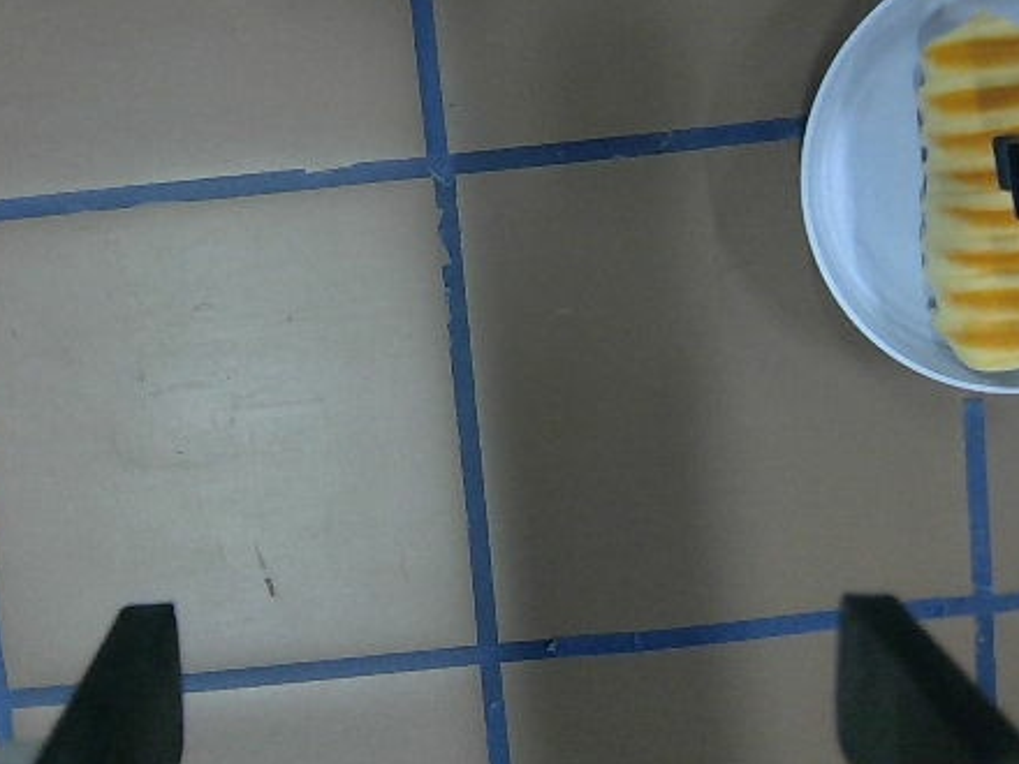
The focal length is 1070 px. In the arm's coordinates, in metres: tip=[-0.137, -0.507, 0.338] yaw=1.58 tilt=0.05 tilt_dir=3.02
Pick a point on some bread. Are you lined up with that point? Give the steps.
Bread: pixel (1010, 311)
Spot straight below the gripper: (446, 314)
Gap right in the picture ≈ 0.243 m
Gap up in the picture ≈ 0.001 m
Picture right, in the arm's axes = (cos(yaw), sin(yaw)) = (cos(1.58), sin(1.58)) = (-0.009, 1.000)
Picture up, in the arm's axes = (-sin(yaw), cos(yaw)) = (-1.000, -0.009)
Move = gap right · picture right + gap up · picture up = 0.243 · (-0.009, 1.000) + 0.001 · (-1.000, -0.009) = (-0.003, 0.243) m
Target = tip + move = (-0.137, -0.507) + (-0.003, 0.243) = (-0.140, -0.264) m
Distance to move = √((-0.003)² + 0.243²) = 0.243 m
Lined up (within 0.02 m)? 0.243 ≥ 0.02, so no
